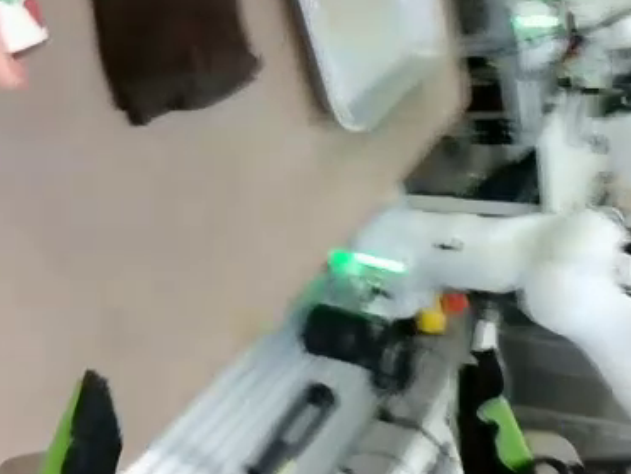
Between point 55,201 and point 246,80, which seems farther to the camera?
point 246,80

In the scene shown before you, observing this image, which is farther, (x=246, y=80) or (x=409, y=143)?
(x=409, y=143)

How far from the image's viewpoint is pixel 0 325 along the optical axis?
1.189ft

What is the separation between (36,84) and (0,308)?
150 millimetres

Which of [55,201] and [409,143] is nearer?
[55,201]

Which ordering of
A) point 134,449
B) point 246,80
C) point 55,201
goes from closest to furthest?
point 55,201, point 134,449, point 246,80

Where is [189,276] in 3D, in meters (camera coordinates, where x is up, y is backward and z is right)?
(-0.033, -0.503, -0.104)

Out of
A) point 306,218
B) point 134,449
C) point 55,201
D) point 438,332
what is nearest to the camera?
point 55,201

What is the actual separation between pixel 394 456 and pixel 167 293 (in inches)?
27.99

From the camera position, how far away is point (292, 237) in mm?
616

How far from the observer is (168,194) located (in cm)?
47.5

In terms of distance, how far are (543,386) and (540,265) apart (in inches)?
118.92

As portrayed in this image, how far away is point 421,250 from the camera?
92.9 cm

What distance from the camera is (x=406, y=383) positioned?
45.28 inches

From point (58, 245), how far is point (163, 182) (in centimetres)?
10.6

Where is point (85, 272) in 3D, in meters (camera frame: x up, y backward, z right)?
(-0.027, -0.416, -0.162)

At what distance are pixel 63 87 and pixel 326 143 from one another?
1.071 feet

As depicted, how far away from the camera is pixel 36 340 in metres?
0.386

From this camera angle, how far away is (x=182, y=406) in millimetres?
508

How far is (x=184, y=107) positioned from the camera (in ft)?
1.536

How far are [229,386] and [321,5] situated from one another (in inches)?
19.04

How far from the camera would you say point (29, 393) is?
38.4 centimetres

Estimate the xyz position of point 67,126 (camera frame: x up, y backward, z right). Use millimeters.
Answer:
(74, -390, -169)
